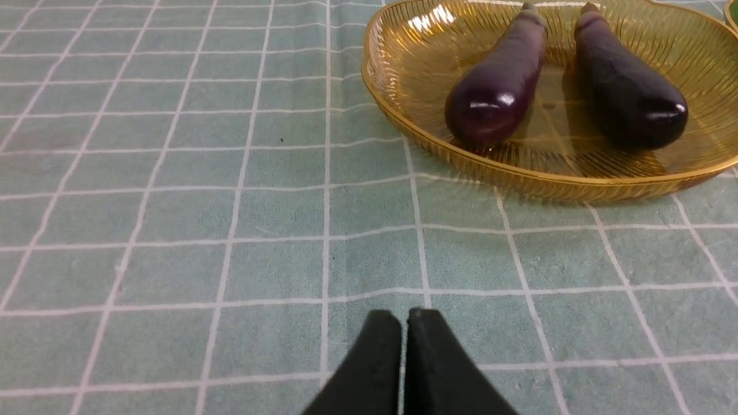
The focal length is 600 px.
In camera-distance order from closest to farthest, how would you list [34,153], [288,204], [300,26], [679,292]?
[679,292]
[288,204]
[34,153]
[300,26]

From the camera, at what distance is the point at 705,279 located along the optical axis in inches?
11.12

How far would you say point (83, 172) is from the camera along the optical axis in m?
0.34

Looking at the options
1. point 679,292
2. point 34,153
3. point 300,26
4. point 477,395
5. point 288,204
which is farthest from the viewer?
point 300,26

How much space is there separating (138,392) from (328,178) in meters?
0.15

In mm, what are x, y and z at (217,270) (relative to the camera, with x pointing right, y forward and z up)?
(-72, 289, -30)

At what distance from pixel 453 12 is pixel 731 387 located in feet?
0.99

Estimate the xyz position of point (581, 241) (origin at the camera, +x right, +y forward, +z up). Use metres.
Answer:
(0.107, 0.301, -0.017)

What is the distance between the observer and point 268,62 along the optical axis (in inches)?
17.04

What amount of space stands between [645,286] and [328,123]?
0.669ft

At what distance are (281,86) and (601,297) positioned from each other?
24.7cm

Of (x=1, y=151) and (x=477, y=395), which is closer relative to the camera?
(x=477, y=395)

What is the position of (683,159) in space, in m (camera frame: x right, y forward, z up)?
(0.182, 0.342, 0.028)

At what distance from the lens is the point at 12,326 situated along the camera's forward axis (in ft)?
0.87

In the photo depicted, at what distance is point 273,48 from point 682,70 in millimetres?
288

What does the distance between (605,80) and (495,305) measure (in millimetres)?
165

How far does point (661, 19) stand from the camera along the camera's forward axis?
1.368 feet

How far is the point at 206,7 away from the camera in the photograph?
49.4 centimetres

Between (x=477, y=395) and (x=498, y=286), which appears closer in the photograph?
(x=477, y=395)

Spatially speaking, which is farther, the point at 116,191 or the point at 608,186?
the point at 116,191

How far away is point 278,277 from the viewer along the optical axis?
0.28m

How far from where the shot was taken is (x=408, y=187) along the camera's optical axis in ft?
1.08

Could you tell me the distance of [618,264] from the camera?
29.0 centimetres
